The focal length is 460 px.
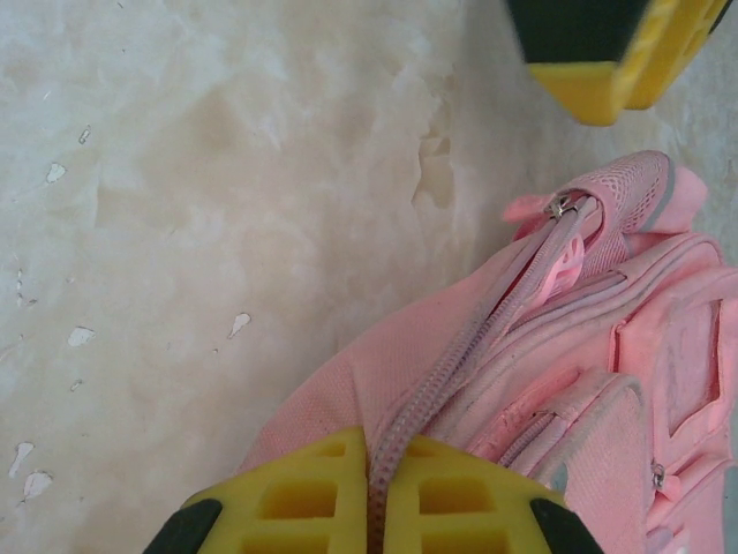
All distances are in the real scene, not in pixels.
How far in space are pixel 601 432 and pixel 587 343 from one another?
35 mm

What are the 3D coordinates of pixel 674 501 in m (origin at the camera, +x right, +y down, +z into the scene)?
(0.171, 0.123, 0.252)

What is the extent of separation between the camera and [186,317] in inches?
6.68

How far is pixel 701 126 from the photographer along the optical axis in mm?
423

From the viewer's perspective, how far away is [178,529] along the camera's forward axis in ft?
0.19

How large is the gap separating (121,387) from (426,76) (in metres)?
0.20

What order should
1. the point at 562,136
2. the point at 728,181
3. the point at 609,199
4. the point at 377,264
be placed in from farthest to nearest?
the point at 728,181, the point at 562,136, the point at 377,264, the point at 609,199

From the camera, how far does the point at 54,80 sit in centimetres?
15.0

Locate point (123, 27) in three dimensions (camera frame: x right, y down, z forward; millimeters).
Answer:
(-89, -92, 162)

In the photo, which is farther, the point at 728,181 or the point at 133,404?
the point at 728,181

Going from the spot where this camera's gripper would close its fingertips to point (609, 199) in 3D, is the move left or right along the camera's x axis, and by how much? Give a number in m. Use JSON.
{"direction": "right", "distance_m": 0.096}

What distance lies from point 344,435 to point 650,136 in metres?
0.40

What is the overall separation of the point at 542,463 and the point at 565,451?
0.01m

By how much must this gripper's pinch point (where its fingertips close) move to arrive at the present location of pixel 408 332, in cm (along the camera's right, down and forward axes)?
(1.0, -2.2, 2.7)

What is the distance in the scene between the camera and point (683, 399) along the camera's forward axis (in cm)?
26.7

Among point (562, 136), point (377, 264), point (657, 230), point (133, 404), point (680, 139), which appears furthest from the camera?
point (680, 139)

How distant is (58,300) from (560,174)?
0.940 feet

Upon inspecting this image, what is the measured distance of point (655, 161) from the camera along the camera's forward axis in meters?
0.22

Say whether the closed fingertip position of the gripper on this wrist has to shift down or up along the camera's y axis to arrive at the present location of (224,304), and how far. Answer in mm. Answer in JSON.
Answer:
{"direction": "up", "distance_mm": 27}

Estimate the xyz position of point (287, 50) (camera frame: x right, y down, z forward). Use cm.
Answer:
(-3.6, -10.1, 19.7)

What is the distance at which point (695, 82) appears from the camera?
0.42m

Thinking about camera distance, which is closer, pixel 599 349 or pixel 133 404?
pixel 133 404

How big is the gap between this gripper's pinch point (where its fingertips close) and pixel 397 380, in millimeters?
16

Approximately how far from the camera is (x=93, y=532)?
0.494 feet

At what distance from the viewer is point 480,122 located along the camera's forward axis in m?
0.26

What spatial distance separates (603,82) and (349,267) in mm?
122

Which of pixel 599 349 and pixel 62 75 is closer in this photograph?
pixel 62 75
